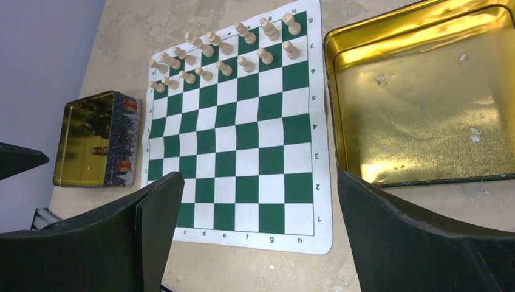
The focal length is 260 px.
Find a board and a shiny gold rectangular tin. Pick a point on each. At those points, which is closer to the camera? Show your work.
Board: at (235, 132), depth ≈ 38.3 cm
Shiny gold rectangular tin: at (421, 61), depth ≈ 28.0 cm
Compare the depths: 28.0 < 38.3
Answer: shiny gold rectangular tin
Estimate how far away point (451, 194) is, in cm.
25.2
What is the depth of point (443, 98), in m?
0.265
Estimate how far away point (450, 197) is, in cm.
25.2
